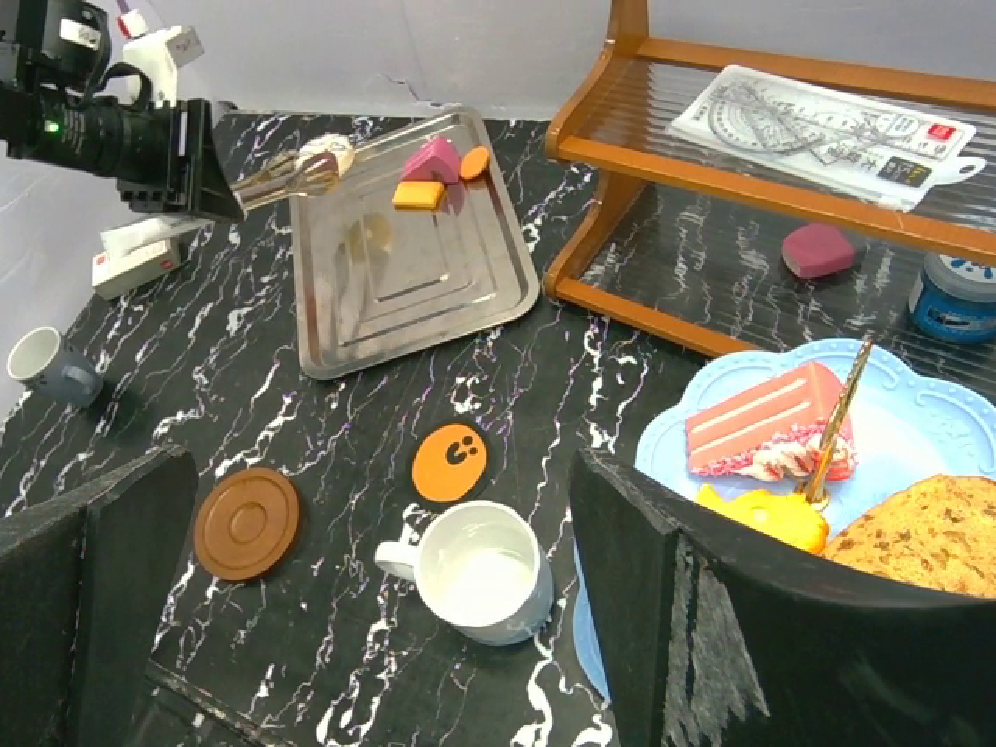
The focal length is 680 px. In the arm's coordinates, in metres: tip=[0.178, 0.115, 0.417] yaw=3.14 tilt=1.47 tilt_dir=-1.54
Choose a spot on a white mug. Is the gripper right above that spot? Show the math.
White mug: pixel (476, 568)
Where the gripper would land: (597, 710)
Offset right in the image ≈ -0.068 m
Offset up in the image ≈ 0.097 m
Image right, in the arm's axes = (cos(yaw), sin(yaw)) = (cos(3.14), sin(3.14)) = (-1.000, 0.002)
Image up, in the arm's axes = (-sin(yaw), cos(yaw)) = (-0.002, -1.000)
Move = offset right * image right + offset up * image up = -0.068 * (-1.000, 0.002) + 0.097 * (-0.002, -1.000) = (0.068, -0.097) m
Target = tip + move = (0.178, 0.115) + (0.068, -0.097) = (0.246, 0.018) m
Distance to move = sqrt(0.068^2 + (-0.097)^2) = 0.118 m
Lined up (within 0.02 m)? 0.118 >= 0.02, so no
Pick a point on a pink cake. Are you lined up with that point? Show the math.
Pink cake: pixel (757, 434)
Where the gripper would land: (597, 710)
Offset right in the image ≈ 0.111 m
Offset up in the image ≈ 0.075 m
Image right, in the arm's axes = (cos(yaw), sin(yaw)) = (cos(3.14), sin(3.14)) = (-1.000, 0.002)
Image up, in the arm's axes = (-sin(yaw), cos(yaw)) = (-0.002, -1.000)
Move = offset right * image right + offset up * image up = 0.111 * (-1.000, 0.002) + 0.075 * (-0.002, -1.000) = (-0.111, -0.075) m
Target = tip + move = (0.178, 0.115) + (-0.111, -0.075) = (0.067, 0.040) m
Distance to move = sqrt((-0.111)^2 + (-0.075)^2) = 0.134 m
Lined up (within 0.02 m)? 0.134 >= 0.02, so no
